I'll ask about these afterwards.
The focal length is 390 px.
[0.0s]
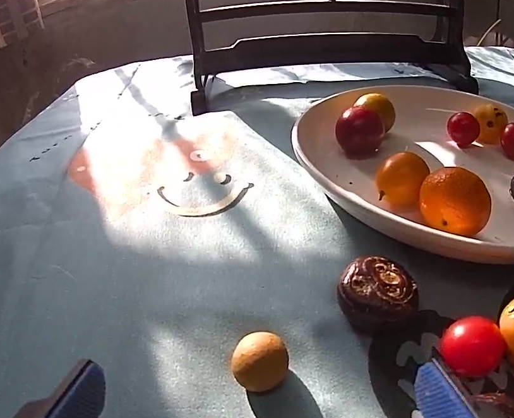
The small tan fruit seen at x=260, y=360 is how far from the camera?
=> 15.5 cm
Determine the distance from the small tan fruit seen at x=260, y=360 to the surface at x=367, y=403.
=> 5.3 cm
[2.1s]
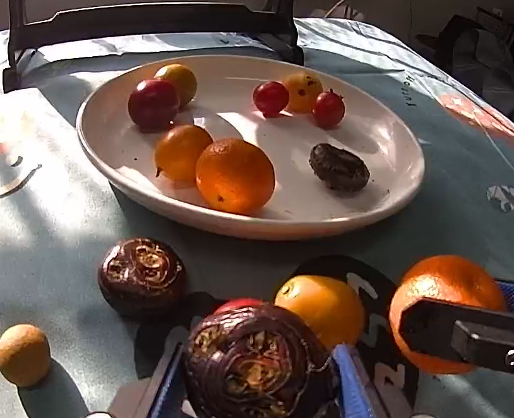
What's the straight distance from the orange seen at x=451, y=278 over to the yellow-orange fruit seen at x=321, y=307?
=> 5.7 cm
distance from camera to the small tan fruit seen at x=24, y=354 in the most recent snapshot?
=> 13.1 cm
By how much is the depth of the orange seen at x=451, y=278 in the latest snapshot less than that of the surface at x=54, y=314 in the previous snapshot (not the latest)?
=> 7.6 cm
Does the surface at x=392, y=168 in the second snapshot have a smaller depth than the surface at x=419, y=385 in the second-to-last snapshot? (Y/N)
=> N
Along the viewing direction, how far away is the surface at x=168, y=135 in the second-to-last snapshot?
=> 37.4 cm
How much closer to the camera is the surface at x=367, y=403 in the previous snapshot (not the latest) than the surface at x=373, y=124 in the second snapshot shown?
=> 18.4 cm
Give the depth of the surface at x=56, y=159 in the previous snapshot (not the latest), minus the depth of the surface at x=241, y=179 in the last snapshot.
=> 13.9 cm
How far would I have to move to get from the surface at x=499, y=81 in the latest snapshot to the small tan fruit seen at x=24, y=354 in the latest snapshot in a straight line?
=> 124.8 cm
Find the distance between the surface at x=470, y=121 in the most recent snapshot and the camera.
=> 41.9 cm
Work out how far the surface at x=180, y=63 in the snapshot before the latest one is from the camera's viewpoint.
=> 61.3 cm
